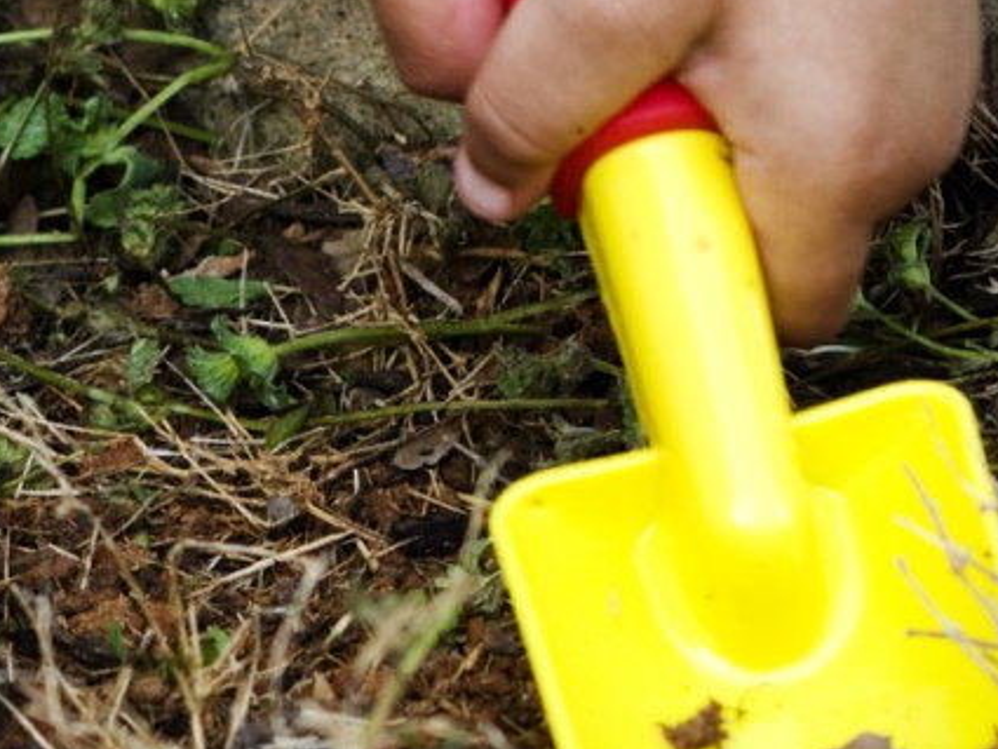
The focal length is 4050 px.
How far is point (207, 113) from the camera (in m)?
0.79
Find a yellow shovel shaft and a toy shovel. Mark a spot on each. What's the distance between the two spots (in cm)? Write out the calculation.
Yellow shovel shaft: pixel (707, 395), depth ≈ 61.5 cm
Toy shovel: pixel (731, 498), depth ≈ 61.1 cm
Offset across the image ≈ 1.6 cm
Depth offset = 61.5 − 61.1 = 0.4 cm
Straight-line distance = √(offset across the image² + depth offset²) = √(1.6² + 0.4²) = 1.6 cm
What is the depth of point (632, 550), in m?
0.63
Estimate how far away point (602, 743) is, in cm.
60.8
